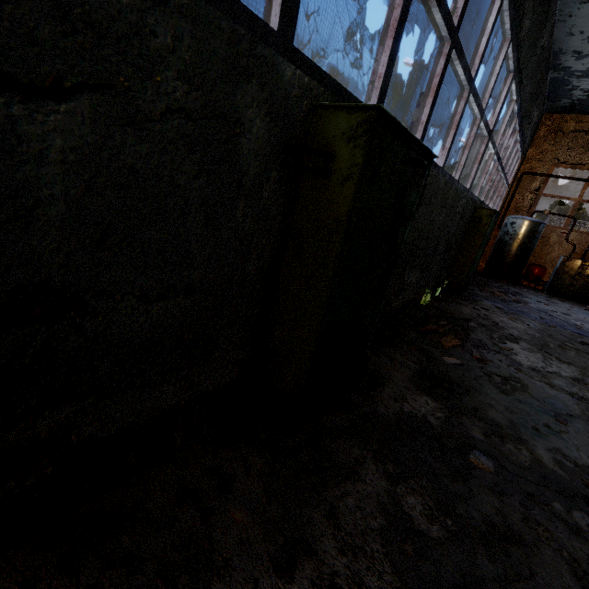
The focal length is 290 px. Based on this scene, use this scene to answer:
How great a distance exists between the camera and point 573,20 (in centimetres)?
695

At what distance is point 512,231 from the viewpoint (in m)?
12.4

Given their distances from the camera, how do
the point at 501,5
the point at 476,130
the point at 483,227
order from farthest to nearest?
the point at 483,227, the point at 476,130, the point at 501,5

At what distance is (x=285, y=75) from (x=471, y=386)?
4.13 meters

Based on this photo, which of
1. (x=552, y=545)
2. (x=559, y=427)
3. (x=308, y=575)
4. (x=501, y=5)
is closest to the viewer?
(x=308, y=575)

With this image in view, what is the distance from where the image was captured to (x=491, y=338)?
5.85m

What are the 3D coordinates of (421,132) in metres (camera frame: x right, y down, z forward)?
(1.53, -1.94, 3.54)

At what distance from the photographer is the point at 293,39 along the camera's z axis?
1678 millimetres

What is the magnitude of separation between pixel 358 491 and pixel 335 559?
499 millimetres

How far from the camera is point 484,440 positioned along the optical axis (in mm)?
2980

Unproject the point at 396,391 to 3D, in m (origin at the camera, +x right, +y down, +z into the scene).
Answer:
(1.19, 1.14, 3.45)

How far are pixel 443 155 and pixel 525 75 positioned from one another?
4.55 meters

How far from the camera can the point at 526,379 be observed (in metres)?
4.46

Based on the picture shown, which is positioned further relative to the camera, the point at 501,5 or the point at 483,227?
the point at 483,227

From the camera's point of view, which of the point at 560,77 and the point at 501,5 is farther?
the point at 560,77

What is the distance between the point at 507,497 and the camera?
7.86 feet

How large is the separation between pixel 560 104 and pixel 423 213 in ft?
39.4

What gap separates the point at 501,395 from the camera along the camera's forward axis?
388cm

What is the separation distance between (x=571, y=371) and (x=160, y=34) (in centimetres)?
708

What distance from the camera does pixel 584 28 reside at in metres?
7.13

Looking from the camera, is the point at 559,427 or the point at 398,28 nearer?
the point at 398,28

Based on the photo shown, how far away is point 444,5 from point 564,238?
45.6ft

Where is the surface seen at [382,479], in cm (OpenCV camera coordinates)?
(69, 145, 230)
